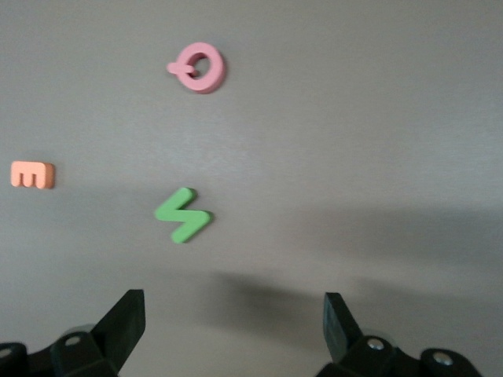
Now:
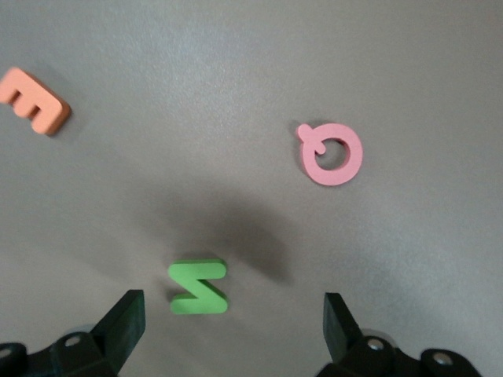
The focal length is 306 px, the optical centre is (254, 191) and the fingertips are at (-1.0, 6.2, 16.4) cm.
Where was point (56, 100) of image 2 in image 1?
[40, 163]
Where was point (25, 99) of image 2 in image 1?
[26, 174]
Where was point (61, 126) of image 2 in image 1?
[53, 179]
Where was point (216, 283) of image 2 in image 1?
[196, 206]
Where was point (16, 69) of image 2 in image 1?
[15, 162]
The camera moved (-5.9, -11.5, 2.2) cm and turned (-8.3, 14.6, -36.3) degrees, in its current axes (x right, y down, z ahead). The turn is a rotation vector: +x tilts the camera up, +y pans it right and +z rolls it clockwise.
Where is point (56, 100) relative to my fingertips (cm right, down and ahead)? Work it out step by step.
Match in image 1: (40, 163)
Lens distortion: small
Corrected for the turn = (40, 163) rotated by (8.3, -14.6, 36.3) degrees = (-20, -83)
Disparity in y = -83 - 100 = -183 px
Pixels from centre = -83 - 191 = -274 px
Depth = (focal length · move down - pixels from centre · move ahead) / disparity = (306 · (-11.5) - (-274) · 2.2) / (-183) = (-3519 - (-602.8)) / (-183) = -2916.2 / (-183) = 15.9 cm
Right of the camera = (x - centre x) · depth / focal length = (56 - 254) · 15.9 / 306 = -10.3 cm
Down from the camera = (y - centre y) · depth / focal length = (100 - 191) · 15.9 / 306 = -4.7 cm
Offset = (right, down, depth) - fingertips = (-10.3, -4.7, 15.9) - (-1.0, 6.2, 16.4) = (-9.3, -10.9, -0.5) cm
Is that point where the fingertips would close? no
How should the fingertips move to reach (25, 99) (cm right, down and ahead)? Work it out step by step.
Match in image 1: (26, 174)
Lens distortion: small
Corrected for the turn = (26, 174) rotated by (8.3, -14.6, 36.3) degrees = (-47, -86)
Disparity in y = -86 - 99 = -185 px
Pixels from centre = -86 - 191 = -277 px
Depth = (focal length · move down - pixels from centre · move ahead) / disparity = (306 · (-11.5) - (-277) · 2.2) / (-185) = (-3519 - (-609.4)) / (-185) = -2909.6 / (-185) = 15.7 cm
Right of the camera ≈ -11.9 cm
Down from the camera ≈ -4.8 cm
Offset = (right, down, depth) - fingertips = (-11.9, -4.8, 15.7) - (-1.0, 6.2, 16.4) = (-10.9, -11.0, -0.7) cm
Is that point where the fingertips would close? no
